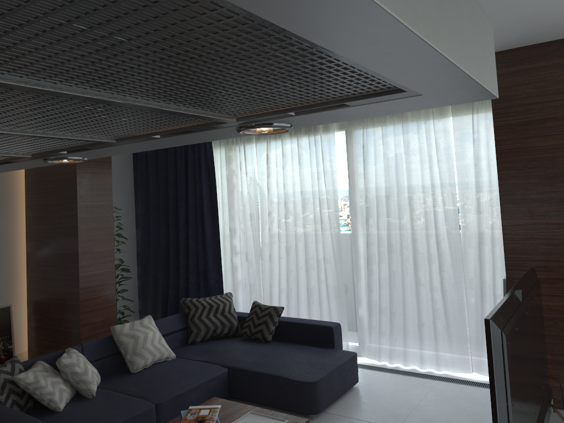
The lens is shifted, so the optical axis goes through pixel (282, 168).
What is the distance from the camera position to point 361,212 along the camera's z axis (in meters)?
5.21

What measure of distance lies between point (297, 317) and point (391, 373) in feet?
4.24

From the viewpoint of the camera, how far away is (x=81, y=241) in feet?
17.2

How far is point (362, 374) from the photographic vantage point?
4.74 m

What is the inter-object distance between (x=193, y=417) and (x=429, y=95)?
3359 mm

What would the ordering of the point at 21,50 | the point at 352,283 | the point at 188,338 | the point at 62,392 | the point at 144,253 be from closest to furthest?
the point at 21,50
the point at 62,392
the point at 188,338
the point at 352,283
the point at 144,253

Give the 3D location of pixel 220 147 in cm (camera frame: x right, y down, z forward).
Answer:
(-80, -26, 637)

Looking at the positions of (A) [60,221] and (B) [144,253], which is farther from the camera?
(B) [144,253]

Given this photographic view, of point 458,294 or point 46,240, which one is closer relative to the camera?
point 458,294

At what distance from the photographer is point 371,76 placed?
0.30 meters

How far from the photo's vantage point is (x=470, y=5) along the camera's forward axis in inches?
12.3

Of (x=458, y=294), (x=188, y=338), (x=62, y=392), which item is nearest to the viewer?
(x=62, y=392)

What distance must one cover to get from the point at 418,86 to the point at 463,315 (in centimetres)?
479

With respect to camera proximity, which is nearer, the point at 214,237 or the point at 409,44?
the point at 409,44

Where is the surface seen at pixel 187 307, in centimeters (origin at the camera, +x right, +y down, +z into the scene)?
(-100, 148, 515)

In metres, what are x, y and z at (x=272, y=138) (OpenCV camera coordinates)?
(-0.12, -0.36, 5.93)

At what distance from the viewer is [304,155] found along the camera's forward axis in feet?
18.6

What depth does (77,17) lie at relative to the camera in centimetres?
18

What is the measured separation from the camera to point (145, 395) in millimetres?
3728

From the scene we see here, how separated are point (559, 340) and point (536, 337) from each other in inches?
20.9

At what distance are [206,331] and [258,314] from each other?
1.85ft

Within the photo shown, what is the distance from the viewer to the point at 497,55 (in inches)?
114

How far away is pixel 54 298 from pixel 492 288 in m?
4.59
